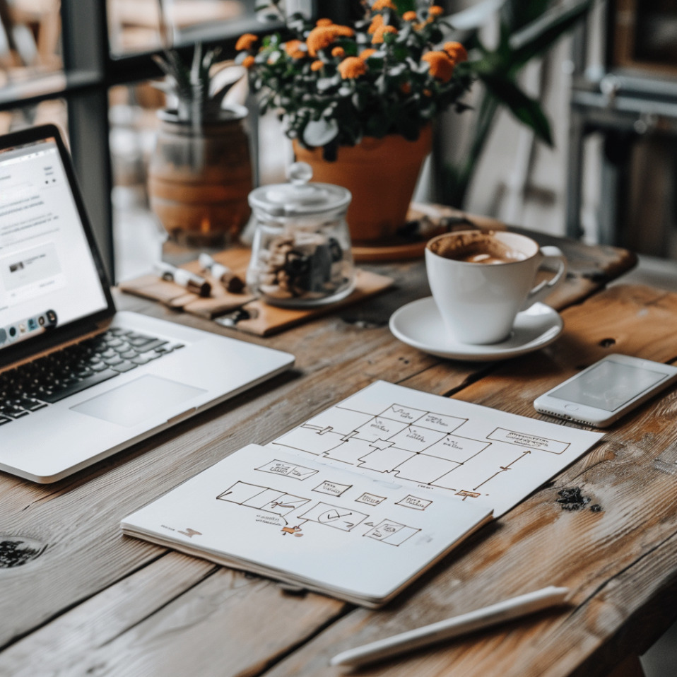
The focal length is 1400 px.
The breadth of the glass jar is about 9.0cm.
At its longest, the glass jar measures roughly 13.4cm.
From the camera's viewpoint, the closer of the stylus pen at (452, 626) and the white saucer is the stylus pen.
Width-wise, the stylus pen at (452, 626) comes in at 0.9cm.
